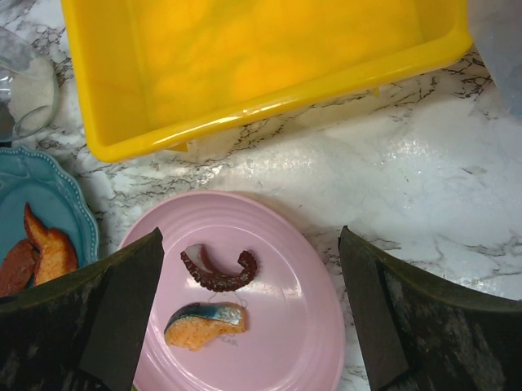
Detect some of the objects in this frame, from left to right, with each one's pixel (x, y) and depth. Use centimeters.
- brown toy meat: [16, 270], 31.4 cm
- clear glass jar: [29, 90], 31.3 cm
- blue scalloped plate: [34, 177], 31.8 cm
- brown toy meat: [57, 257], 29.7 cm
- yellow plastic tray: [152, 76], 27.8 cm
- toy salmon fillet: [193, 325], 26.2 cm
- pink plate: [294, 339], 24.5 cm

